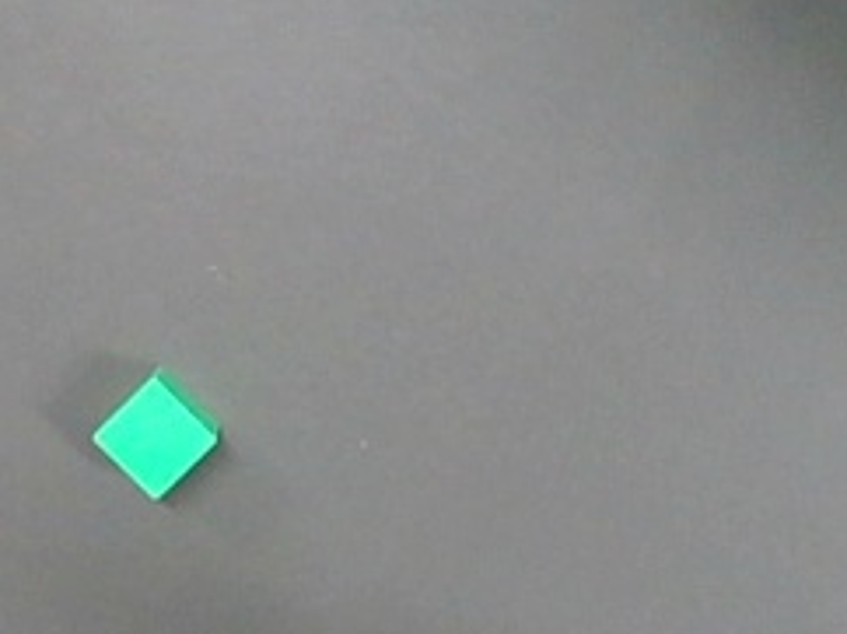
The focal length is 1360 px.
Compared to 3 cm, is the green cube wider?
Yes.

